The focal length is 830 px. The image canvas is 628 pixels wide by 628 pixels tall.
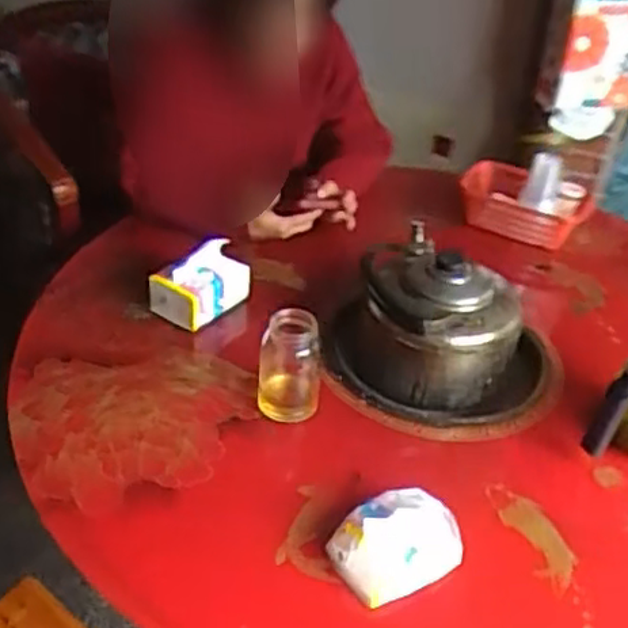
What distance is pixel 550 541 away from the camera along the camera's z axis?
36.91 inches

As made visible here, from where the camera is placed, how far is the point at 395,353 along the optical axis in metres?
1.12

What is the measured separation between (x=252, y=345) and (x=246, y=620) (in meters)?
0.52

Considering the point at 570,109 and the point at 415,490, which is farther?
the point at 570,109

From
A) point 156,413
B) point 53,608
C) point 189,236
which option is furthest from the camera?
point 189,236

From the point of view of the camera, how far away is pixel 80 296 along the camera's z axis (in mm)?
1224

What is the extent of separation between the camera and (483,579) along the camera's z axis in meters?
0.89

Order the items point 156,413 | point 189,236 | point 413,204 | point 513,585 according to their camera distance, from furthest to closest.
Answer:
point 413,204 > point 189,236 > point 156,413 > point 513,585

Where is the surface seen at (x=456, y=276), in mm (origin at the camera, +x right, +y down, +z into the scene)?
(192, -51, 1130)

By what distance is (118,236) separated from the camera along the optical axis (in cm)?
126.9

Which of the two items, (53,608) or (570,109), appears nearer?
(53,608)

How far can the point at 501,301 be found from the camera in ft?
3.85

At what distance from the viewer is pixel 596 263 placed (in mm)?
1597

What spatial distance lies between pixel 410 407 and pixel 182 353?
325 millimetres

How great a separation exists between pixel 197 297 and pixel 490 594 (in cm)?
54.1

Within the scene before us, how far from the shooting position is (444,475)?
0.99 meters

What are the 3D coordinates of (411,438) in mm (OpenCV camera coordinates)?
(124, 159, 1048)

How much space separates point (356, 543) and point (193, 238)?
1.932ft

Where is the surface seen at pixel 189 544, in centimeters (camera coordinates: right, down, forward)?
(-13.3, 24.6, 86.6)

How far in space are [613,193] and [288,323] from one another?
146.7cm

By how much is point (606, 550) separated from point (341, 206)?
25.99 inches

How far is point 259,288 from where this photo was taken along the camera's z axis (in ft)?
4.12

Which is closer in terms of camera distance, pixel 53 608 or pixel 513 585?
pixel 513 585
